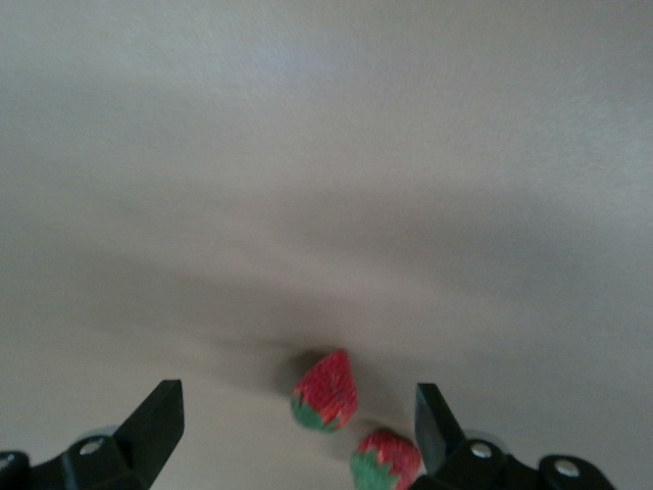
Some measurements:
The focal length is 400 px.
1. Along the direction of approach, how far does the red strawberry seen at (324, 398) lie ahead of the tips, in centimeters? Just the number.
1.7
